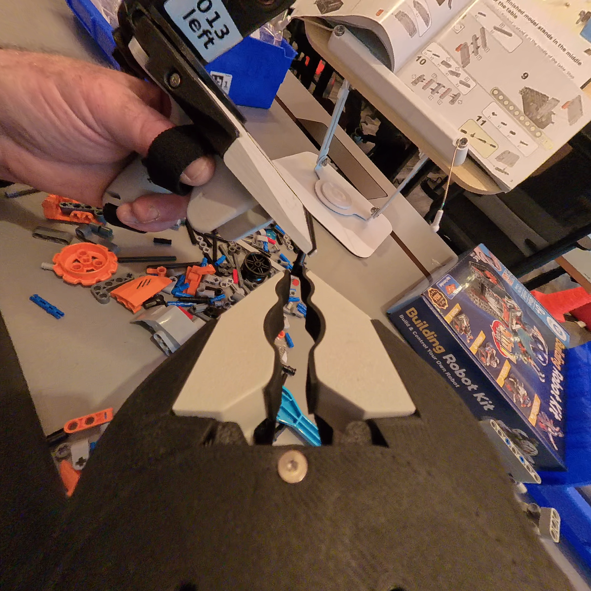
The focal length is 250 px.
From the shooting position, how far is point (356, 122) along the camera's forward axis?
196.7 centimetres

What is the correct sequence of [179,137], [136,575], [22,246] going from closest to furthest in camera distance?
[136,575]
[179,137]
[22,246]

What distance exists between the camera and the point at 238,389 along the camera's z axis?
6.8 cm

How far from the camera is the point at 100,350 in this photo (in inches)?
7.17

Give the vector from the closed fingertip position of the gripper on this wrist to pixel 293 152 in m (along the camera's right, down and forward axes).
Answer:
(-0.004, -0.256, 0.317)

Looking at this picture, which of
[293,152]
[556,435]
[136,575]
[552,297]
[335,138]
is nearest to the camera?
[136,575]

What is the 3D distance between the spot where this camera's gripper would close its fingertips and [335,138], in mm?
577

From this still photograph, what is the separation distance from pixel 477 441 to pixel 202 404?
6.7 cm

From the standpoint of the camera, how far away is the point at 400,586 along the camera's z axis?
0.121ft

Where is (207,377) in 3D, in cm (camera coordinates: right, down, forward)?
(-2.5, 2.4, 7.1)

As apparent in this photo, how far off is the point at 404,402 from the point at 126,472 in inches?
2.61

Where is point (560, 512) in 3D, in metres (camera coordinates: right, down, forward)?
(0.274, 0.224, 0.256)

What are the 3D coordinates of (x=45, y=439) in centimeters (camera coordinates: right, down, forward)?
(-14.6, 8.4, 14.4)

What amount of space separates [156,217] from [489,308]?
42.0 centimetres

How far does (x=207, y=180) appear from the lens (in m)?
0.139

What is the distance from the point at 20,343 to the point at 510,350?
0.485m

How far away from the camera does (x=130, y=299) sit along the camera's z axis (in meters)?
0.195

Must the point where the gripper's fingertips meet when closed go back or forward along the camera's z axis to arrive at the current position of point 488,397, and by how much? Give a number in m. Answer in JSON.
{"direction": "forward", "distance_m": 0.127}

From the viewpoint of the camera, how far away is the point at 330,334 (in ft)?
0.287

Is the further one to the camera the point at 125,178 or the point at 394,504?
the point at 125,178

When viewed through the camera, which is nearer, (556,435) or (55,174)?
(55,174)

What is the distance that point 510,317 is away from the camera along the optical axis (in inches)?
14.55

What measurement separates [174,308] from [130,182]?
9.5 cm

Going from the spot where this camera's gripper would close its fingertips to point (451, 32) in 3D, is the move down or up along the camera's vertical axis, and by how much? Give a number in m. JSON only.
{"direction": "up", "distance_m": 0.279}

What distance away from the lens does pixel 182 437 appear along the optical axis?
0.058m

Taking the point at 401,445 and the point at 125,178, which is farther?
the point at 125,178

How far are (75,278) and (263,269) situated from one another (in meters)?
0.157
